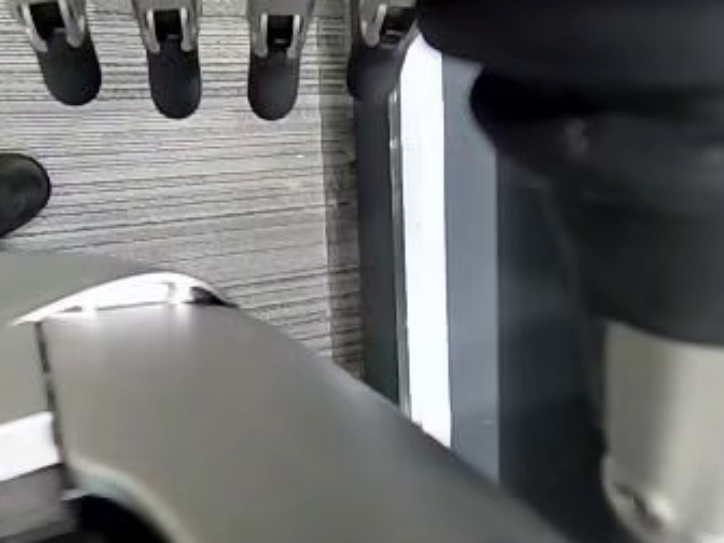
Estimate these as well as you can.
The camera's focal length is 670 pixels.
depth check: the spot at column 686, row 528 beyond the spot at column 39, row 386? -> No.
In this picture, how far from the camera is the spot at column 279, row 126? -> Approx. 65.7 centimetres.
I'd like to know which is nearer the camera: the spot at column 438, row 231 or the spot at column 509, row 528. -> The spot at column 509, row 528.
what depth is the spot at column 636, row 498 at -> Approx. 7.2 centimetres.
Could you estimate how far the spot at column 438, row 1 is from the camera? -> Approx. 6.8 centimetres.
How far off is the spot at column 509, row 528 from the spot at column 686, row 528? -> Approx. 1.8 centimetres.
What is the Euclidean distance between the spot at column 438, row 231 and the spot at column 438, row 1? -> Approx. 53.3 centimetres.
